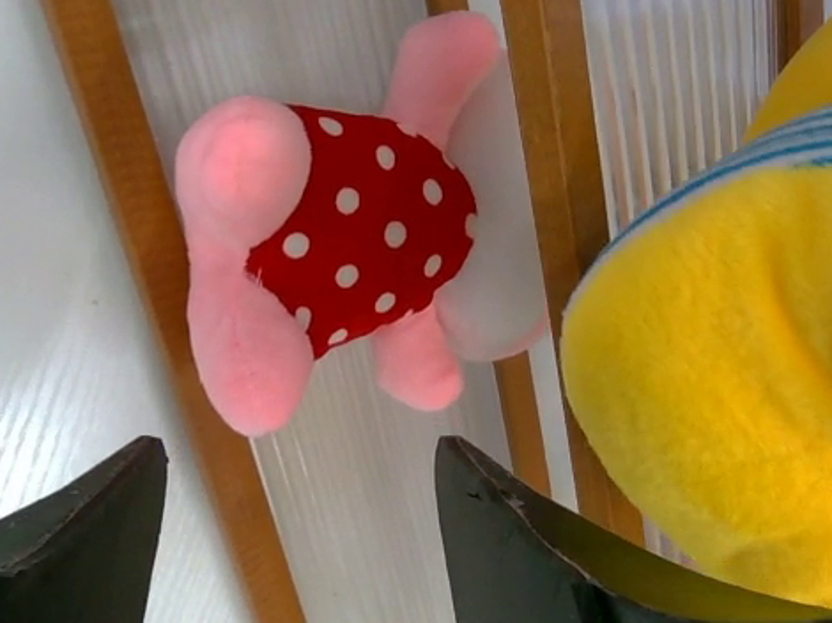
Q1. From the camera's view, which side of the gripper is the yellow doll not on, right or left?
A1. left

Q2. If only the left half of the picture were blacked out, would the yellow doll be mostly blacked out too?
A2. no

